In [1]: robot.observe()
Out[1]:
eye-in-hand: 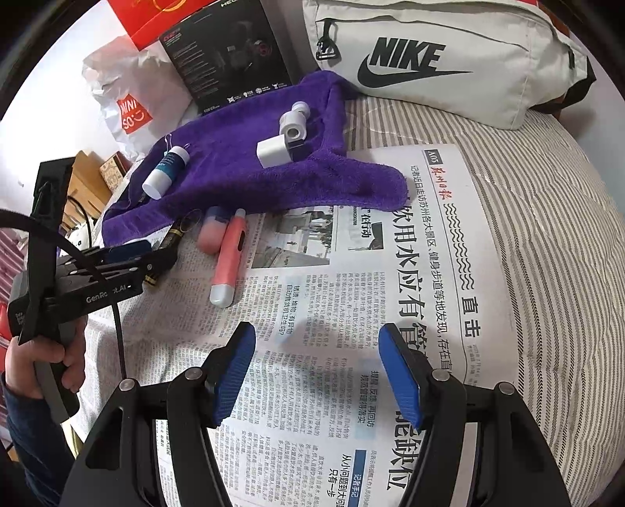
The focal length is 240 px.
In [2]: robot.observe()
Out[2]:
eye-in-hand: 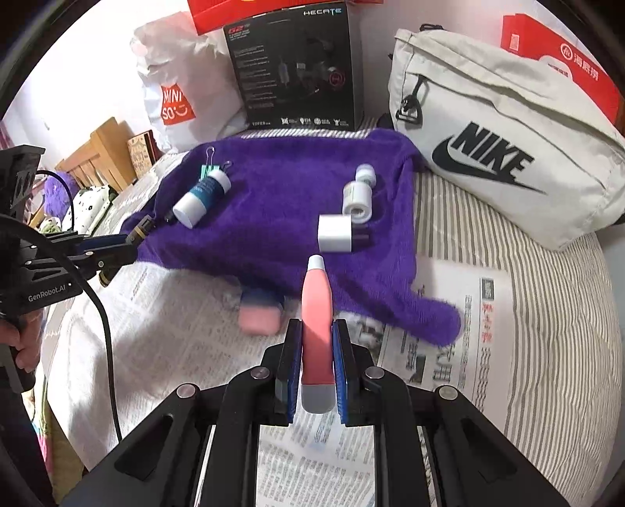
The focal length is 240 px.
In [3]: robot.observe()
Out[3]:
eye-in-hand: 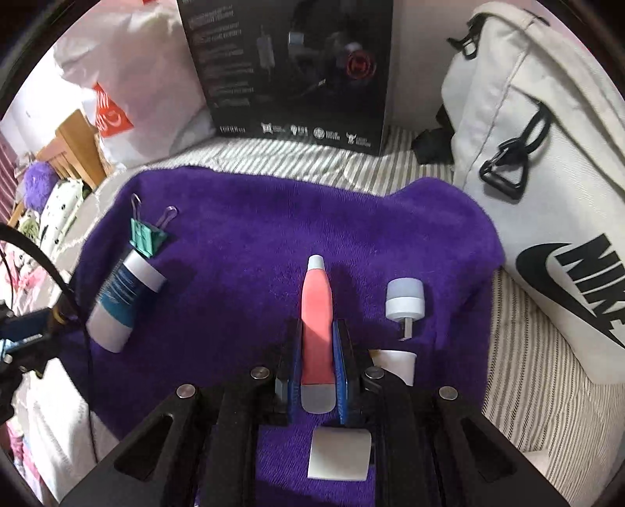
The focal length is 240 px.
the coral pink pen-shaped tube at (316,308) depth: 12.2cm
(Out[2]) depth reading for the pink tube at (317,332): 11.6cm
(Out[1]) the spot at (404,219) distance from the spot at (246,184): 12.1cm
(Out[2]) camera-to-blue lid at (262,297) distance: 18.4cm
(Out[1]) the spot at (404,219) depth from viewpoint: 16.0cm
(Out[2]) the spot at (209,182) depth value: 25.8cm
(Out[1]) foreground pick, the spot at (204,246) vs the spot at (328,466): the spot at (328,466)
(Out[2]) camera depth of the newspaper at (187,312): 20.5cm
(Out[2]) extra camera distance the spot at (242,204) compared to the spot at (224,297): 6.2cm
